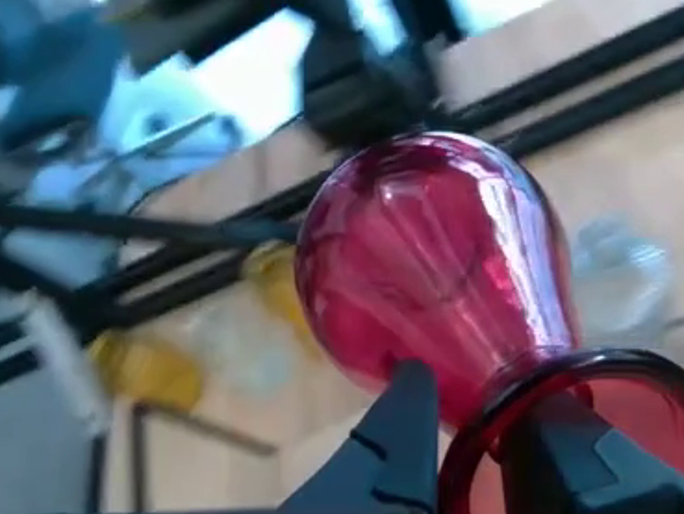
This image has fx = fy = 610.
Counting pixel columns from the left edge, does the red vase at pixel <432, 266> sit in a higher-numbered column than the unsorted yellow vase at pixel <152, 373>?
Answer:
yes
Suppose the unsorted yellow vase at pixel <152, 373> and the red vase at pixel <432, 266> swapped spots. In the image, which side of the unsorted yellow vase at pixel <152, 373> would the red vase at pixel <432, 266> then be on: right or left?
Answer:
left
